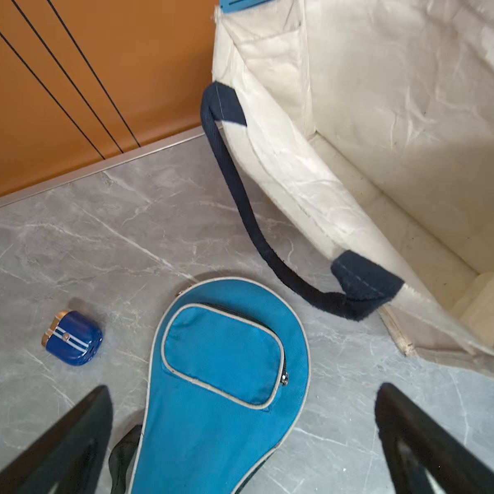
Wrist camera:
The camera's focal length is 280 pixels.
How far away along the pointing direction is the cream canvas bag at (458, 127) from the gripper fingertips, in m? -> 0.217 metres
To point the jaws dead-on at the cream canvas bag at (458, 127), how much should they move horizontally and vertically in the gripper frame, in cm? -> Right: 20.1 centimetres, then up: 6.1 centimetres
